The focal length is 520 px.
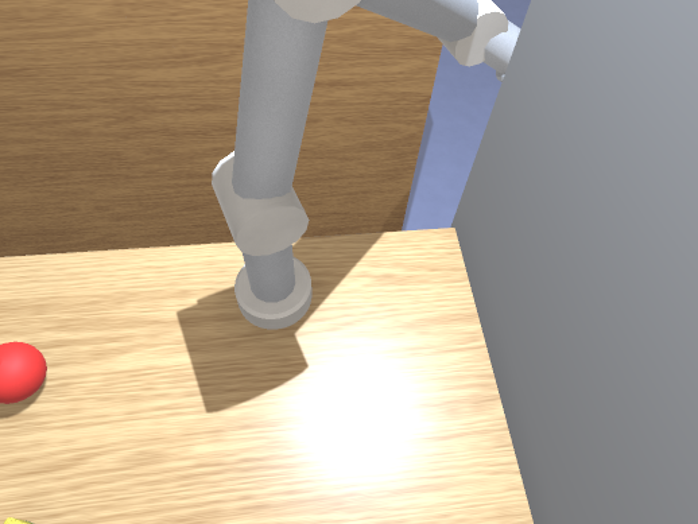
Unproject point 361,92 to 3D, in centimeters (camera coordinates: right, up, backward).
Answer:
(2.0, 26.4, -79.9)

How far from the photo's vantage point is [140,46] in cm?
69.4

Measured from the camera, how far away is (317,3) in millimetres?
286

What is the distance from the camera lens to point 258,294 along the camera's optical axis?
56.7cm

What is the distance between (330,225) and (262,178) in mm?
692

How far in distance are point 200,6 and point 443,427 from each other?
1.922 feet

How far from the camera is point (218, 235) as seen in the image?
1.08 m

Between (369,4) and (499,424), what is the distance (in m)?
0.43

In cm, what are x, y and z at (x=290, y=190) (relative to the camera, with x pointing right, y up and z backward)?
(-5.0, 6.0, -43.9)

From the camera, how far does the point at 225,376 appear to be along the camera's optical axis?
56.6 cm

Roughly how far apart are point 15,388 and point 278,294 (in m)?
0.27

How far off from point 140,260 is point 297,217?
287 mm

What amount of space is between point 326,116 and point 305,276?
34.9 centimetres

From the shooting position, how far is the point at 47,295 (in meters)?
0.61

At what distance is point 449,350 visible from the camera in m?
0.59

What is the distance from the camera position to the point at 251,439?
53.3 centimetres

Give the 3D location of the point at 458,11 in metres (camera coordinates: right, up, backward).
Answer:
(0.101, 0.231, -0.471)

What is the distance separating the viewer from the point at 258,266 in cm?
51.0
